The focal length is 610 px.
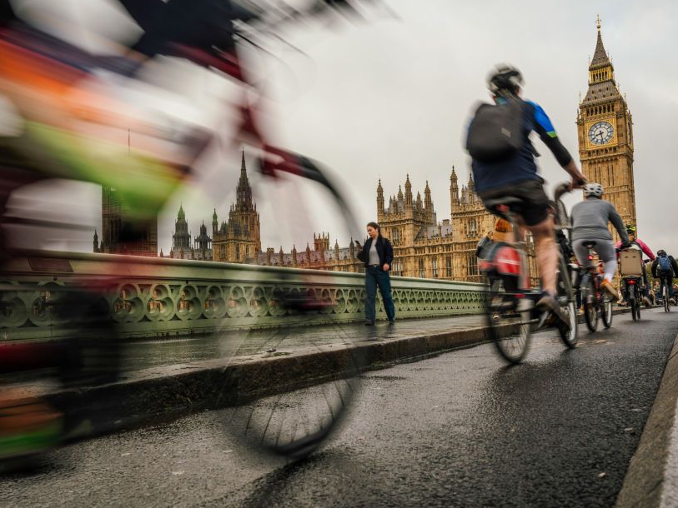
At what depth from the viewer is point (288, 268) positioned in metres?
2.22

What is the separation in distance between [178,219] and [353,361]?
33.7 inches

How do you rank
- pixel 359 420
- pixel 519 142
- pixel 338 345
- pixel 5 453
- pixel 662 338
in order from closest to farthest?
pixel 5 453, pixel 338 345, pixel 359 420, pixel 519 142, pixel 662 338

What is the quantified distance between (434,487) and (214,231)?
110 centimetres

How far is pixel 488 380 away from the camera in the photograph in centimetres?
382

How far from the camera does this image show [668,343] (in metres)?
5.87

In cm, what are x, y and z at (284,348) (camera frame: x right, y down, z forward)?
(-21, 37, 236)

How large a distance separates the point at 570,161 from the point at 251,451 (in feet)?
11.2

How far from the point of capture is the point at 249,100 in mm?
2050

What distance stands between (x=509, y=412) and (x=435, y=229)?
256 feet

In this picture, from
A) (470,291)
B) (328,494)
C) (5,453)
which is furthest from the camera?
(470,291)

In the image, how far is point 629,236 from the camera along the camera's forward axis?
9.66 m

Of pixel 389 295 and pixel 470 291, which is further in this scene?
pixel 470 291

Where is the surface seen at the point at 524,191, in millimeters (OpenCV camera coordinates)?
(1238, -415, 4070)

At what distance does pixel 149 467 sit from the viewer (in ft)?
6.88

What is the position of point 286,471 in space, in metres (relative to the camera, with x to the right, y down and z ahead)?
(-0.18, 0.73, 2.02)

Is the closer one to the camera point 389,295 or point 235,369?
point 235,369

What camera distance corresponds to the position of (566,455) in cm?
204

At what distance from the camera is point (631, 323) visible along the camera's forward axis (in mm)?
9620

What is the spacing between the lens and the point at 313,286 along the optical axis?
2.35 m

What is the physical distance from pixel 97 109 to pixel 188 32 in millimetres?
390

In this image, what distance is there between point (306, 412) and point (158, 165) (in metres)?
1.08

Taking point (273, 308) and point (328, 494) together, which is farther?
point (273, 308)
